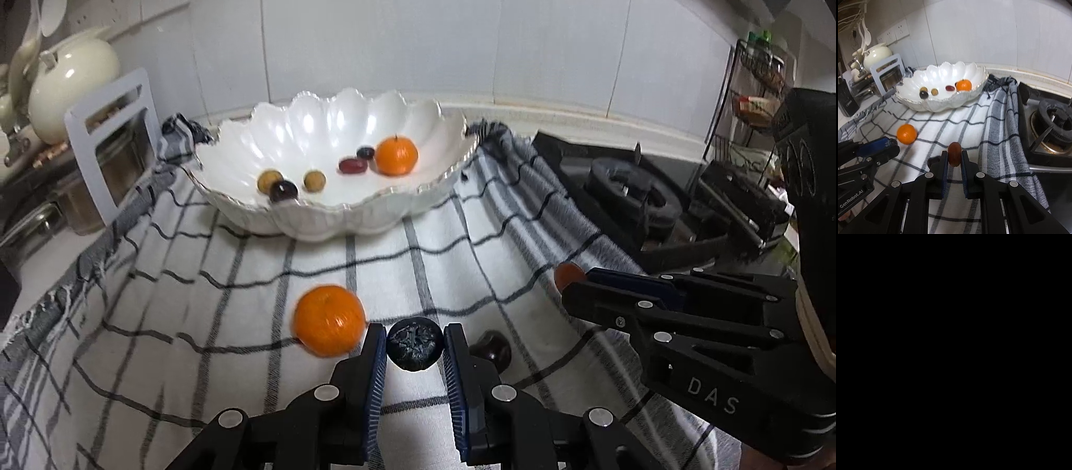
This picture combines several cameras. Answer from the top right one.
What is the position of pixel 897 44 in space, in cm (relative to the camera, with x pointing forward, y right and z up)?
(42.6, -29.5, 38.2)

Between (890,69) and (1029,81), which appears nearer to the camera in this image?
(1029,81)

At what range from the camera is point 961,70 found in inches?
15.73

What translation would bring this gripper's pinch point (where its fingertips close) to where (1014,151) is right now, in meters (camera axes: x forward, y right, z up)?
(0.013, 0.087, -0.005)

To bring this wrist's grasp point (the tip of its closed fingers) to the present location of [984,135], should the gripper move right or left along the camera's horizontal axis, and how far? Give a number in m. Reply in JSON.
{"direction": "right", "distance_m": 0.053}

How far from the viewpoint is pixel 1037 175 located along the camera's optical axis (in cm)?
11.9

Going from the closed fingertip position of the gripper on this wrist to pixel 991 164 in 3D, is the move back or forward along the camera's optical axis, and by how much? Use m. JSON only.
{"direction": "forward", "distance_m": 0.027}

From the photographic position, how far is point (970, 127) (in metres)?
0.232

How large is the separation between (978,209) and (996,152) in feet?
0.316

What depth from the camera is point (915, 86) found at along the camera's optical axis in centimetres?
37.2

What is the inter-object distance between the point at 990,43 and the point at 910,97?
0.339 meters

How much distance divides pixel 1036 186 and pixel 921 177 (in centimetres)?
14.3

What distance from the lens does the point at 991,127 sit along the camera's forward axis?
0.203 m

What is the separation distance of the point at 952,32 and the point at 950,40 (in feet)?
0.115

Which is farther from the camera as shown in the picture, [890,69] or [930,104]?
[890,69]

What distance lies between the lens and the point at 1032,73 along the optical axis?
12.90 inches

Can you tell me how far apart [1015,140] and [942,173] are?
12.1cm

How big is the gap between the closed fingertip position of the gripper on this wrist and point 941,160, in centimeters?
3.0

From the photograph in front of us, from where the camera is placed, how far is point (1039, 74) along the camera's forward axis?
1.036 feet

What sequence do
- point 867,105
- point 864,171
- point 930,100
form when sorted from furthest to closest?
point 867,105
point 930,100
point 864,171

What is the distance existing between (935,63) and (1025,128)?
0.449m

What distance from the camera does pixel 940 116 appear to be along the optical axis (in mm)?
276

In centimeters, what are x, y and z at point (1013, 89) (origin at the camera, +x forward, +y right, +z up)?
(24.0, 14.2, 7.0)

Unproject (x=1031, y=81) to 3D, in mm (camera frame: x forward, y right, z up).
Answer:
(338, 295, 142)

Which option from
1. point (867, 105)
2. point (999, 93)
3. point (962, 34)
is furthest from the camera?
point (867, 105)

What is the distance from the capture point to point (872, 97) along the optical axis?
1.687ft

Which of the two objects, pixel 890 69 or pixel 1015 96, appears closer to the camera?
pixel 1015 96
